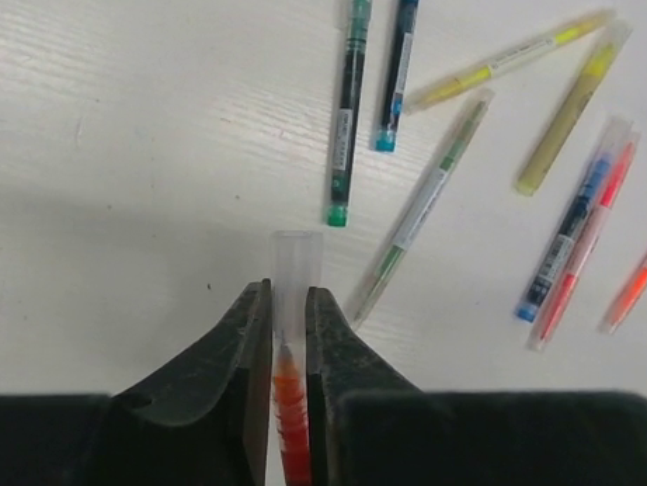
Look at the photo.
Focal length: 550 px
distance to point (x=319, y=172) minus distance to point (x=108, y=100):
44 millimeters
point (x=119, y=298) observed depth:
248 millimeters
point (x=2, y=335) z distance from camera:
231 millimeters
point (x=221, y=409) depth (from camera):
72 millimeters
